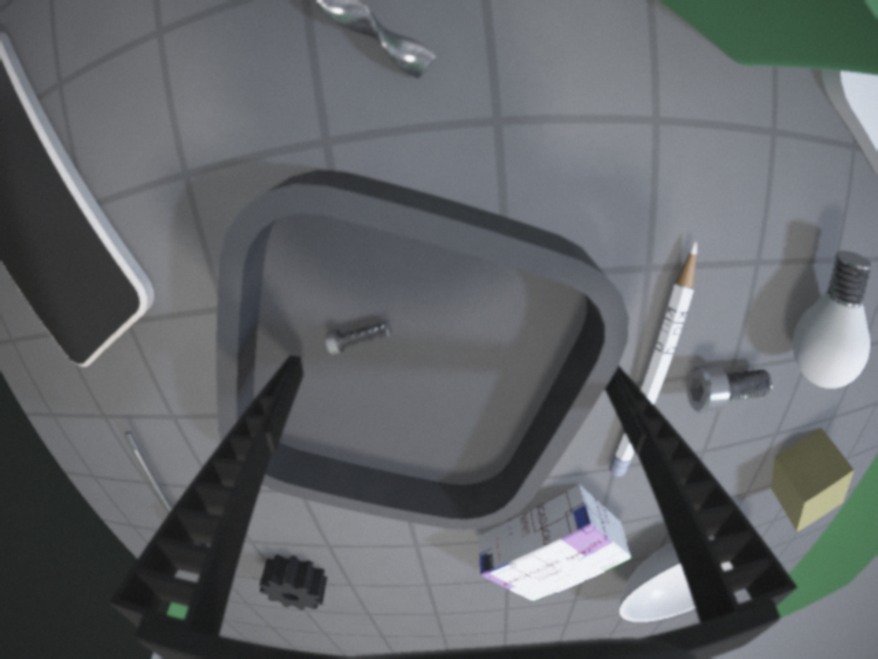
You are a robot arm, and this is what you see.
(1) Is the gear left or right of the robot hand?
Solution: Going by the photo, left.
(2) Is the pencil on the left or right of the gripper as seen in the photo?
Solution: Right, I think.
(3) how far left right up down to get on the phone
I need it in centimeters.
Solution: That's 14.8 centimeters left and 5.8 centimeters up.
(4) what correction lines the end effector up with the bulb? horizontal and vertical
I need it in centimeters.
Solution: I'd say 14.5 centimeters right and 2.7 centimeters up.
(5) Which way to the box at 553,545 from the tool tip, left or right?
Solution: Going by the photo, right.
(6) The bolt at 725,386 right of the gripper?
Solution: Yes.
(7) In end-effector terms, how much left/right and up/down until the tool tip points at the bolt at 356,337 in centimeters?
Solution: Approximately 3.2 centimeters left and 1.3 centimeters up.
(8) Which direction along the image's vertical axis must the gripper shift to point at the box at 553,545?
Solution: It has to go down to point at the box at 553,545.
